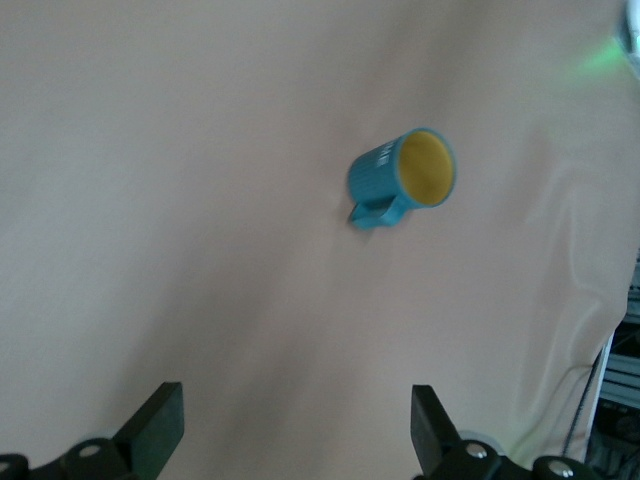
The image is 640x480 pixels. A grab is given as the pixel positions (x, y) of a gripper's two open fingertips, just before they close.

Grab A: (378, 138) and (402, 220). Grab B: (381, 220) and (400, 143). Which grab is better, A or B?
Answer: A

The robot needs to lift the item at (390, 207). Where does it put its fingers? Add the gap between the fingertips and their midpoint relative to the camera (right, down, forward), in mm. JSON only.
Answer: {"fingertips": [[380, 139], [410, 216]], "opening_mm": 90, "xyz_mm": [79, -72, 421]}

